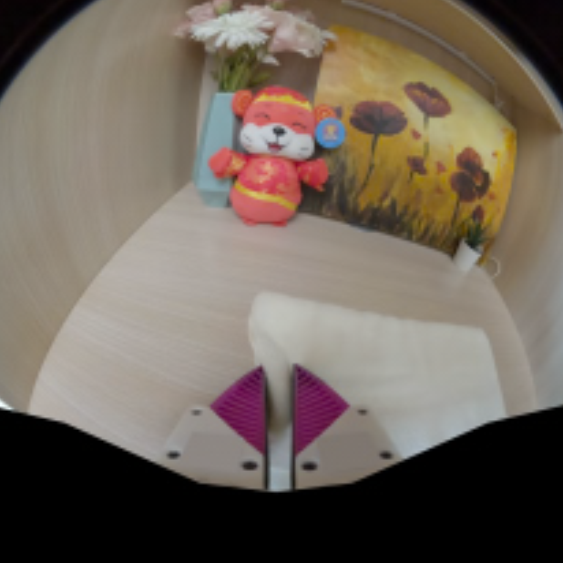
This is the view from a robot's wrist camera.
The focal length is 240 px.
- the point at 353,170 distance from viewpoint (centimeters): 36.0
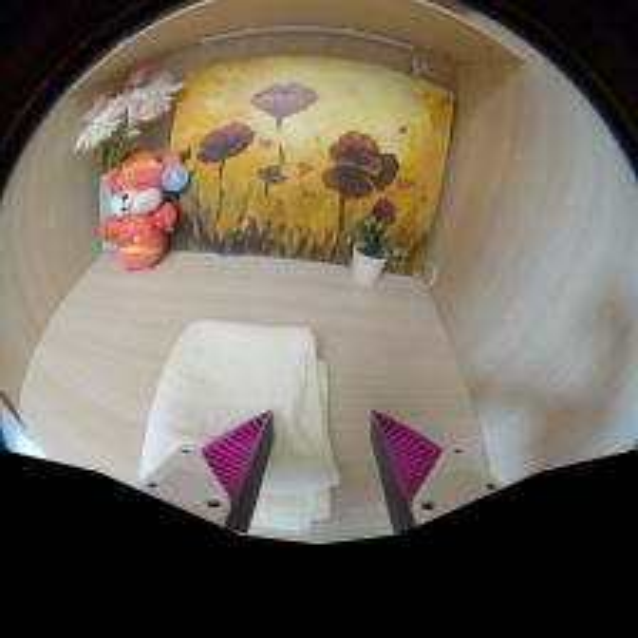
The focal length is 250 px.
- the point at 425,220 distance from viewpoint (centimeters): 39.4
